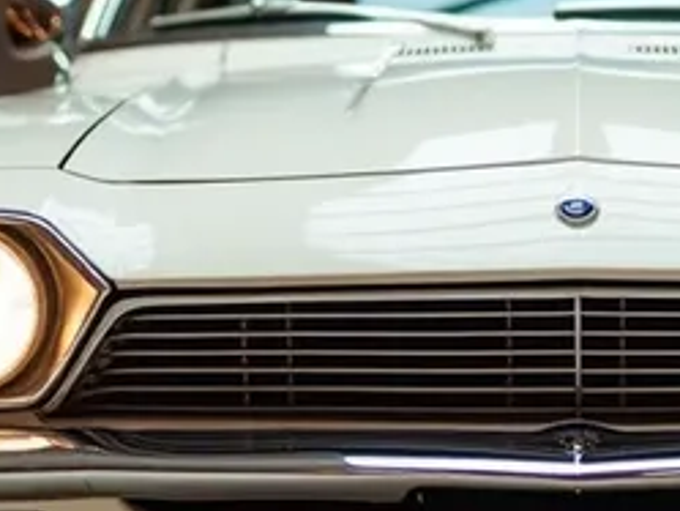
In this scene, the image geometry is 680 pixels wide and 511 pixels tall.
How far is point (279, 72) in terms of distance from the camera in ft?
12.7

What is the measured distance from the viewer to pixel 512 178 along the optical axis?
3156 mm

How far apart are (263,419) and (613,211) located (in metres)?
0.40

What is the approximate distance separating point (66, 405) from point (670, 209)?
0.62 m

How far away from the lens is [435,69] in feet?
12.0

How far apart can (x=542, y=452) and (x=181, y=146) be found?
1.93 feet

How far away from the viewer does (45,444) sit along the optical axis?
10.1 ft

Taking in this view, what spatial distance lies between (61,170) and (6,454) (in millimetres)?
344

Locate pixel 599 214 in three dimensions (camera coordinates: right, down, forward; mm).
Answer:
(252, -40, 3064)

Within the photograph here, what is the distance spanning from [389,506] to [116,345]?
0.31 m

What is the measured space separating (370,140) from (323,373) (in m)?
0.33

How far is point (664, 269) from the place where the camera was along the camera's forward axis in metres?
3.01

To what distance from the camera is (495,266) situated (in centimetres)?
302

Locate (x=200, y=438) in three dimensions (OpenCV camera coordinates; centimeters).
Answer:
(-13, 18, 307)

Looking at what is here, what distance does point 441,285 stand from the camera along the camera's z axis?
3033 millimetres

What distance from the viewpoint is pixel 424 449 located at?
300 centimetres

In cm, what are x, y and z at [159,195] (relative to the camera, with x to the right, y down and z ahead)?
(-18, -6, 318)

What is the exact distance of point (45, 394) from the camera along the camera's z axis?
3.10 metres
